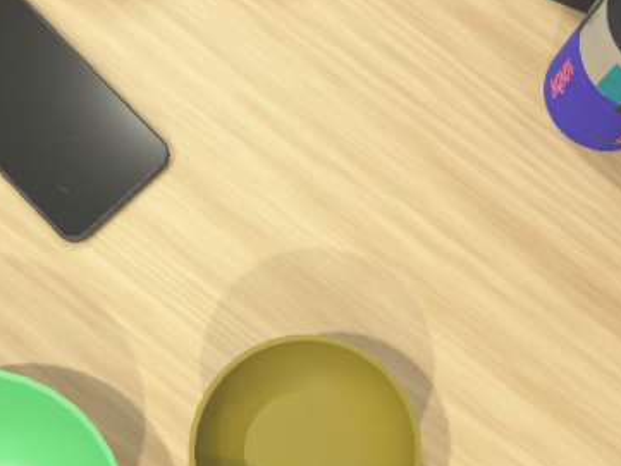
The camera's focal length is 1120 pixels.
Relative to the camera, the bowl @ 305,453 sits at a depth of fifty-seven centimetres.
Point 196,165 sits sixty centimetres from the camera.
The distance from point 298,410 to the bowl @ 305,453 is two centimetres.
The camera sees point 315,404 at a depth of fifty-seven centimetres.
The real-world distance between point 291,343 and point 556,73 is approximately twenty centimetres.
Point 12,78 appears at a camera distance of fifty-nine centimetres.
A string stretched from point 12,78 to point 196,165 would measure eleven centimetres.
